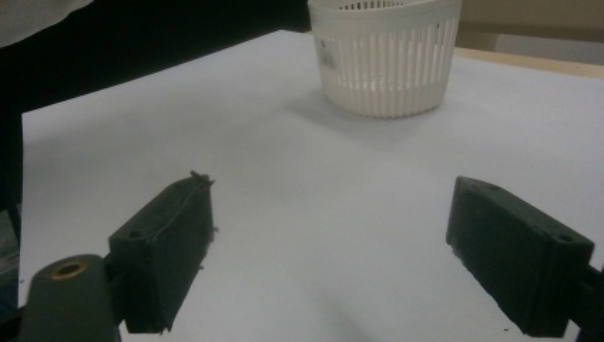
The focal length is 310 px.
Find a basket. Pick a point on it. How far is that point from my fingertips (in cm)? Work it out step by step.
Where the fingertips would meet: at (325, 188), depth ≈ 11.2 cm
Basket: at (385, 54), depth ≈ 27.3 cm
Forward = object depth - fingertip depth = 27.3 - 11.2 = 16.1 cm
Right of the fingertips ≈ 6.5 cm
Down from the fingertips ≈ -10.9 cm
Total distance = √(forward² + right² + down²) = √(16.1² + 6.5² + (-10.9)²) = 20.5 cm
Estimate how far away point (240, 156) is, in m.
0.295
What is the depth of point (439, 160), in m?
0.249
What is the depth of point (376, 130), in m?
0.297
